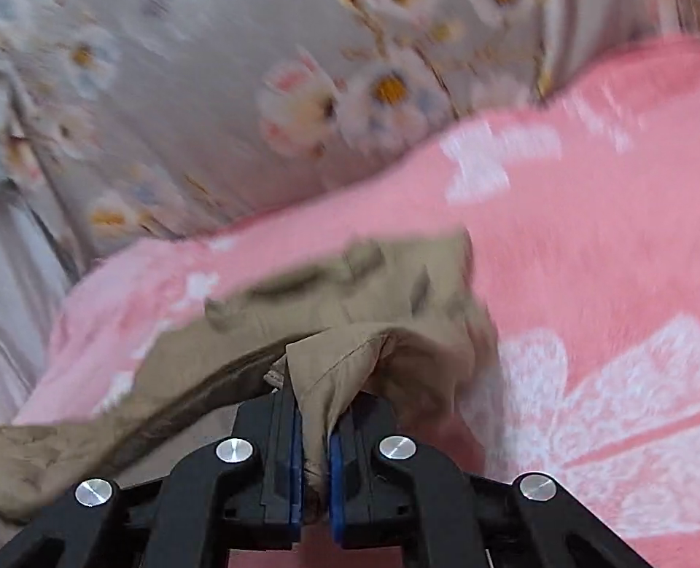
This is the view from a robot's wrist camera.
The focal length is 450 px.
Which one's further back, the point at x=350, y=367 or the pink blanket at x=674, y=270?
The pink blanket at x=674, y=270 lies farther out.
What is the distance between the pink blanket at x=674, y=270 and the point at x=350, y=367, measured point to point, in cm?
It comes to 37.4 centimeters.
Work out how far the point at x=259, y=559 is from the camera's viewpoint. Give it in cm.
30.5 centimeters, roughly.
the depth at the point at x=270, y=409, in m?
Looks like 0.097 meters.
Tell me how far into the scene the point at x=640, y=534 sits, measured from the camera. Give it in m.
About 0.194 meters from the camera.
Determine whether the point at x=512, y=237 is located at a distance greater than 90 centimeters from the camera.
nope
